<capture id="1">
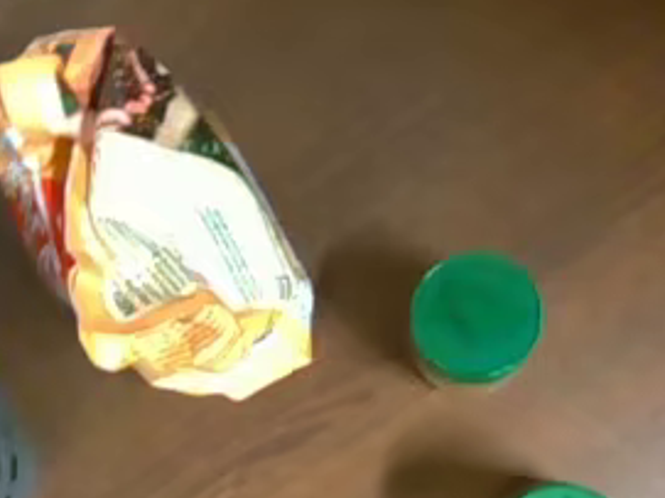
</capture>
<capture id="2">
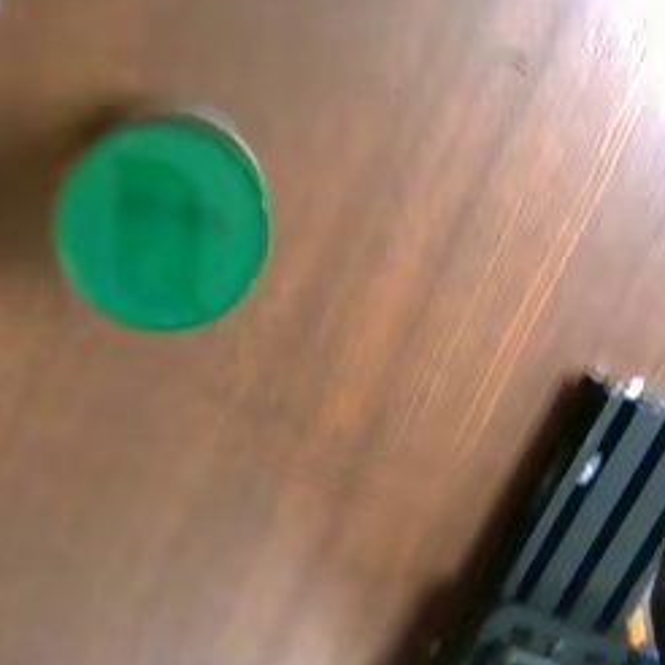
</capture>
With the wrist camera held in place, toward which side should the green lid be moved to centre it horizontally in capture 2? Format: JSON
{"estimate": "right"}
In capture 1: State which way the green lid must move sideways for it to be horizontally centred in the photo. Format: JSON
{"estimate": "left"}
